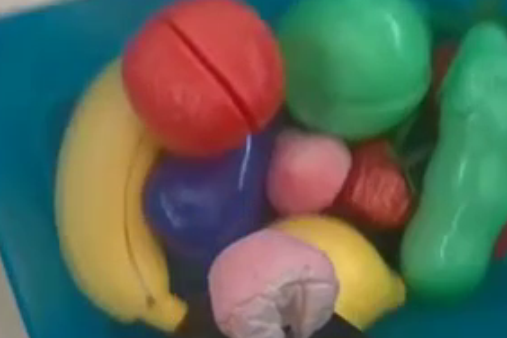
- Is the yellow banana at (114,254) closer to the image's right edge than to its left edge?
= no
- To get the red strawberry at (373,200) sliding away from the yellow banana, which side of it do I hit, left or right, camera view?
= left
